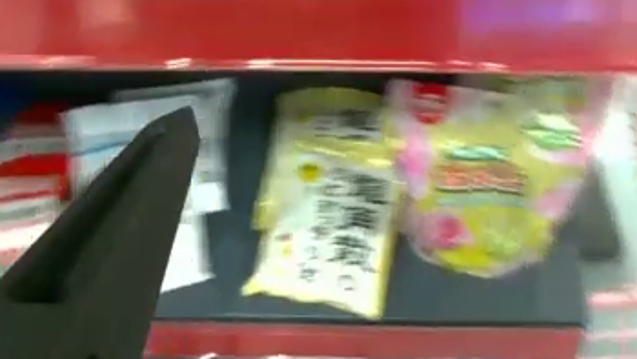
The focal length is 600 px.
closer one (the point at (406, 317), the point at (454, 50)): point at (454, 50)
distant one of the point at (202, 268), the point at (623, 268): point at (623, 268)
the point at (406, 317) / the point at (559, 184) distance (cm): 19.8
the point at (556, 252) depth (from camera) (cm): 59.7
